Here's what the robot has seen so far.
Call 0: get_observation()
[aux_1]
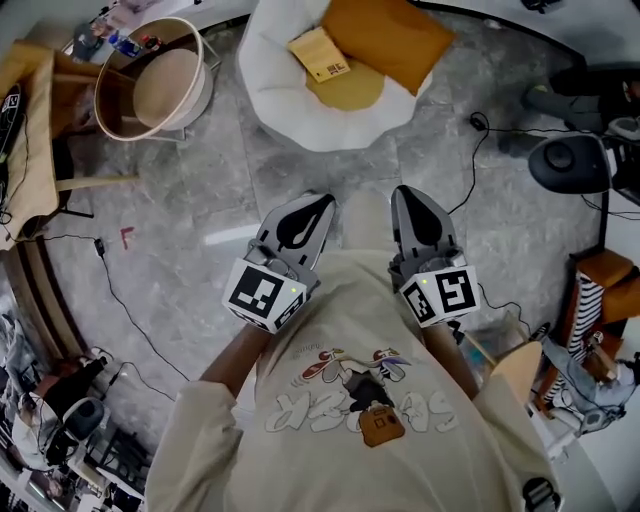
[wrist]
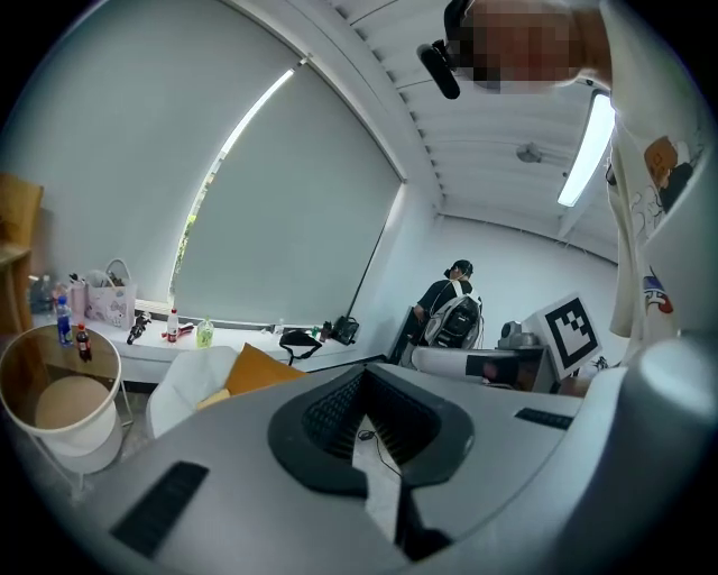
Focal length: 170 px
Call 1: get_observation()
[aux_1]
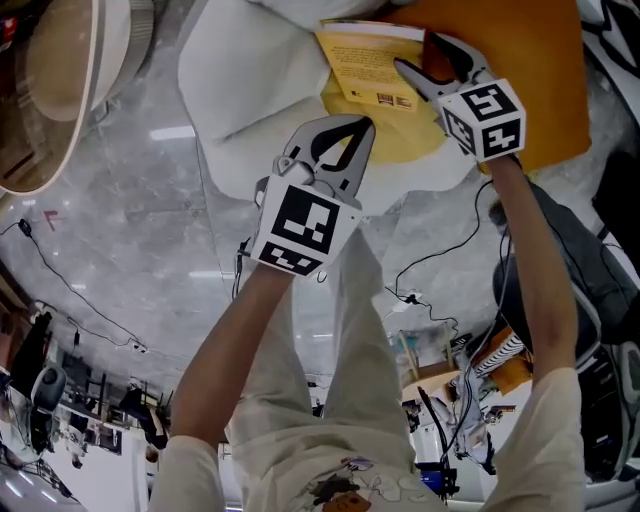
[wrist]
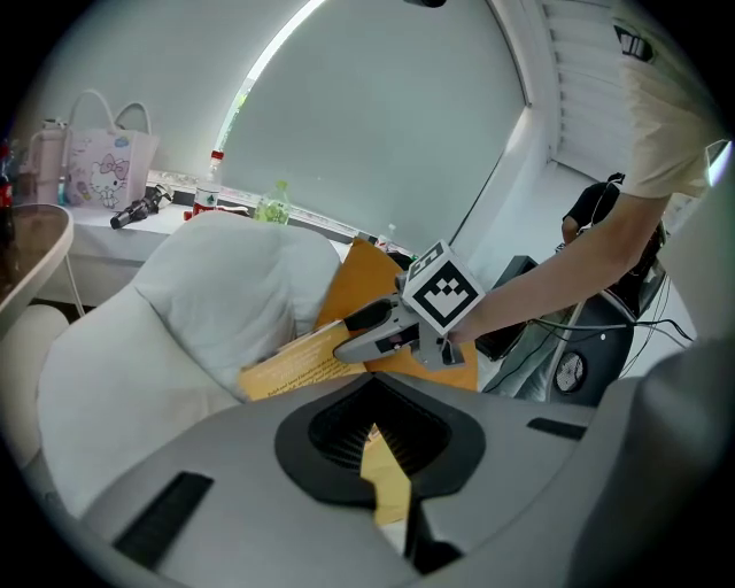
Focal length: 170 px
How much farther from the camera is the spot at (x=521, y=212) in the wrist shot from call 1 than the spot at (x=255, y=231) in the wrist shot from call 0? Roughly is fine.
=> 0.5 meters.
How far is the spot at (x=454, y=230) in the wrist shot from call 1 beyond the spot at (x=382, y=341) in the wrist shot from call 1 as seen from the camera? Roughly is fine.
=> 1.3 meters.
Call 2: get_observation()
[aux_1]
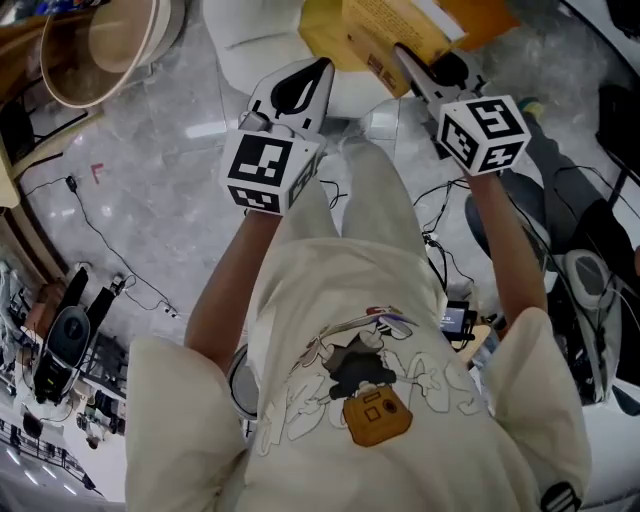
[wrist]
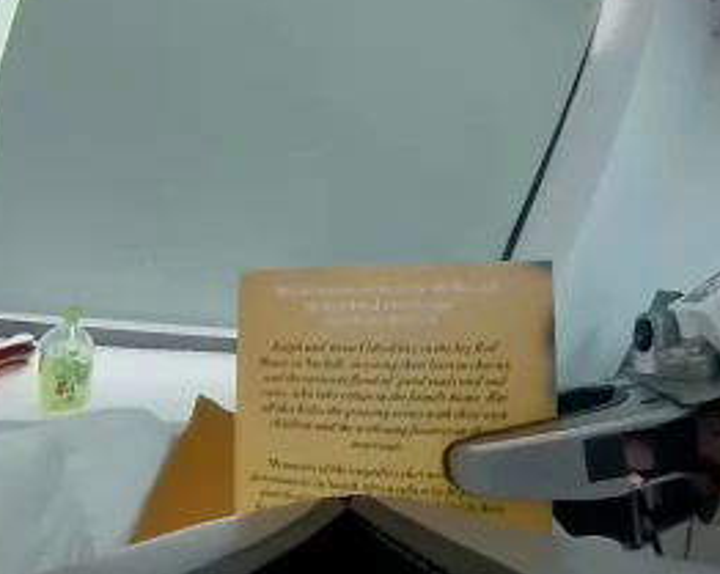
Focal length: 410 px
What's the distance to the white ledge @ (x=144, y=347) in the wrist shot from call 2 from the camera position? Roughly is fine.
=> 1.0 meters.
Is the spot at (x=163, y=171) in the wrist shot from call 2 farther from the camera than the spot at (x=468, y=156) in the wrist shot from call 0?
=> Nope.
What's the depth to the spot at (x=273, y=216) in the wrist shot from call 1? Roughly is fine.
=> 0.5 meters.
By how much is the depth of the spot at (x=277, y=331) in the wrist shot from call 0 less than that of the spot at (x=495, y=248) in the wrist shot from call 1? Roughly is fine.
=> 0.4 meters.
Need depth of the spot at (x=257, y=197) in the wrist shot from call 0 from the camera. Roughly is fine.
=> 1.0 meters.
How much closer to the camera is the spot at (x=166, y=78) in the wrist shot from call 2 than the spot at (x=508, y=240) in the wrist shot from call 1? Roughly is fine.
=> 0.9 meters.
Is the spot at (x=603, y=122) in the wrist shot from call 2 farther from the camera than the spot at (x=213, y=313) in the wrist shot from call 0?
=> Yep.
